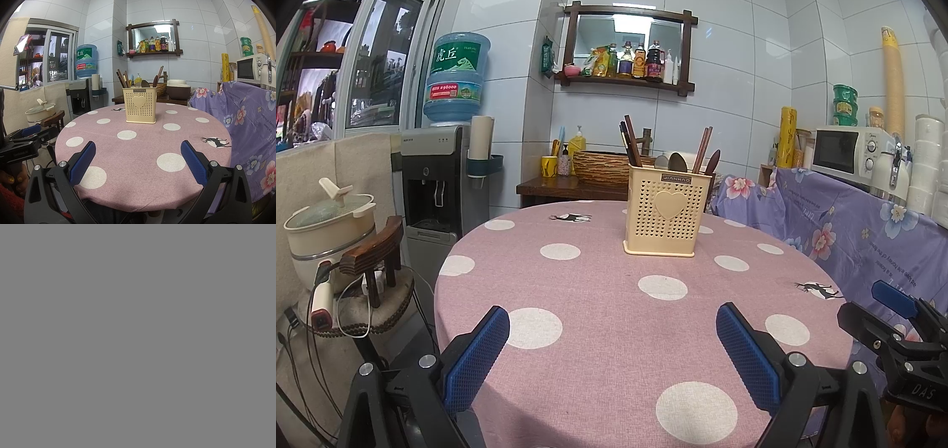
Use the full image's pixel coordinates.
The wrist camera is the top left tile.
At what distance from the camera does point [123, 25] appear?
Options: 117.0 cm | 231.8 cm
117.0 cm
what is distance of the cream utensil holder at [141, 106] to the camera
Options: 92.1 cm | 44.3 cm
44.3 cm
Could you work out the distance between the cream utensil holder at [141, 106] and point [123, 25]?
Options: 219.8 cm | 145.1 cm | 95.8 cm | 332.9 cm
145.1 cm
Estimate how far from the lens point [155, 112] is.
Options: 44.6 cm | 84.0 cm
44.6 cm
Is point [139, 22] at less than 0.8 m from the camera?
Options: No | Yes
No
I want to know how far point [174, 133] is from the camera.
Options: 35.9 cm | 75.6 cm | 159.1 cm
35.9 cm
